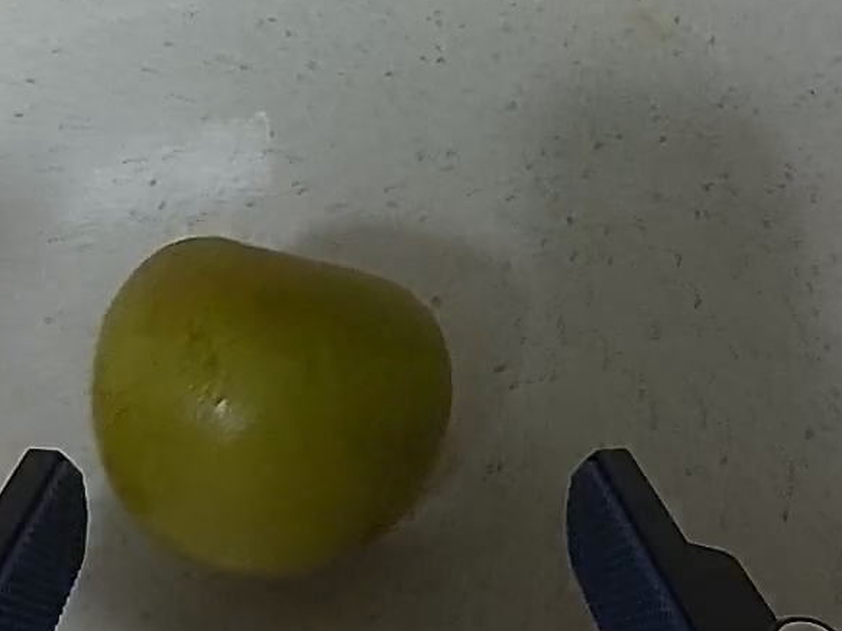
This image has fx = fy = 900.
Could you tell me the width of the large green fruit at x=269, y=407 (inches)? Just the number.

1.8

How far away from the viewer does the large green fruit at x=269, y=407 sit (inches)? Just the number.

3.9

